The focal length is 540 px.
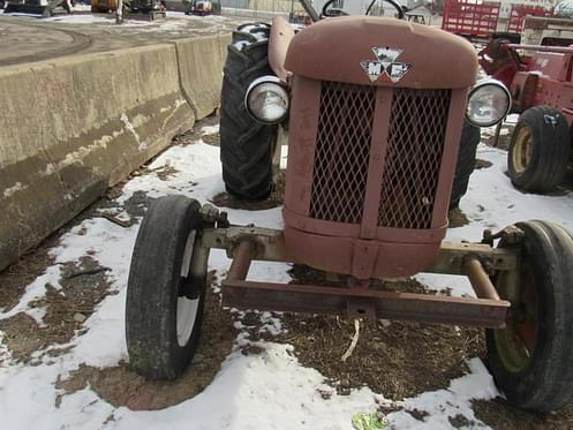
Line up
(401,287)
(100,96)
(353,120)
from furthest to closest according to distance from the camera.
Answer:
(100,96) > (401,287) > (353,120)

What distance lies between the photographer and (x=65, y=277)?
3.34m

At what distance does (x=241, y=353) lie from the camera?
2.79 m

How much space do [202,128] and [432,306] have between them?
523 cm

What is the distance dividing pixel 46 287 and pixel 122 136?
2.01m

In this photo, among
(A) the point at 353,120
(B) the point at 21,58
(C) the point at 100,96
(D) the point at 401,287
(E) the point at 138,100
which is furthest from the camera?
(B) the point at 21,58

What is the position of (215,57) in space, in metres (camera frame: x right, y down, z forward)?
(-1.05, -2.32, 8.07)

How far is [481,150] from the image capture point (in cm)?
708

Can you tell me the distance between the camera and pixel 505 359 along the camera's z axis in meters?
2.68

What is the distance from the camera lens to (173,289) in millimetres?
2414

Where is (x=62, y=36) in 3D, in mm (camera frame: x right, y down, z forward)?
(-7013, -5609, 17393)

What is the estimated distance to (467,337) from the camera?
3.07m

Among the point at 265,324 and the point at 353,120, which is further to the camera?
the point at 265,324

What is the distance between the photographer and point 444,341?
9.84 feet

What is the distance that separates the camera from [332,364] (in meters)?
2.74

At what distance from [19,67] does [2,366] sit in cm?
199

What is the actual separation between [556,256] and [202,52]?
6.12m

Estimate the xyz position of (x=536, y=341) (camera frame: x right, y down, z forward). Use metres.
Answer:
(1.12, 0.57, 2.40)

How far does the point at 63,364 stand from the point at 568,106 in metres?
5.38

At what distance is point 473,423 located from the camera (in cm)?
242

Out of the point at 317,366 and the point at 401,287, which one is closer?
the point at 317,366

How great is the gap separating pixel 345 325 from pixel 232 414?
920 millimetres

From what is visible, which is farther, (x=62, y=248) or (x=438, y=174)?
(x=62, y=248)
